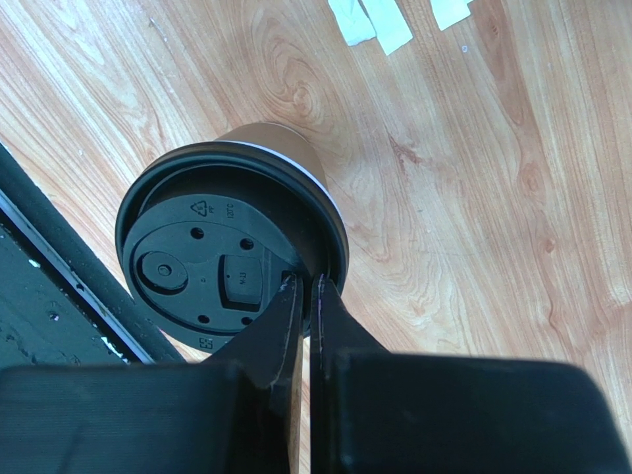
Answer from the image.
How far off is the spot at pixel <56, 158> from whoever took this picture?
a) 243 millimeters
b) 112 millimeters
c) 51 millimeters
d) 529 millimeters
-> a
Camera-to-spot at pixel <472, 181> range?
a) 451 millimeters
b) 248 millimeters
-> b
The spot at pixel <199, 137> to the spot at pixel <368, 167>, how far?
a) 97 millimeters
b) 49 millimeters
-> a
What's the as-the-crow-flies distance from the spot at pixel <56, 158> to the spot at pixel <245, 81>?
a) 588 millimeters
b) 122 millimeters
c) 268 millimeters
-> b
